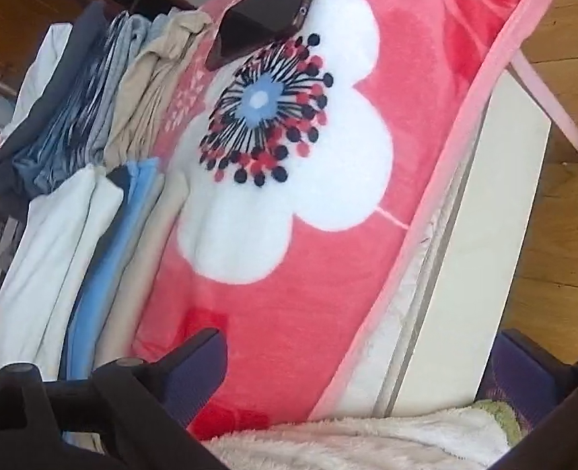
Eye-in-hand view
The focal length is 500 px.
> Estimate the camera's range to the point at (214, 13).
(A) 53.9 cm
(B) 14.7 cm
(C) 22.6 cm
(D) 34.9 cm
A
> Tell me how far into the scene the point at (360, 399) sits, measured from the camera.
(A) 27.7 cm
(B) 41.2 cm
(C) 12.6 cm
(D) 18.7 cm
B
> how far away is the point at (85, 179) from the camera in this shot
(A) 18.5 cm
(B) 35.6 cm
B
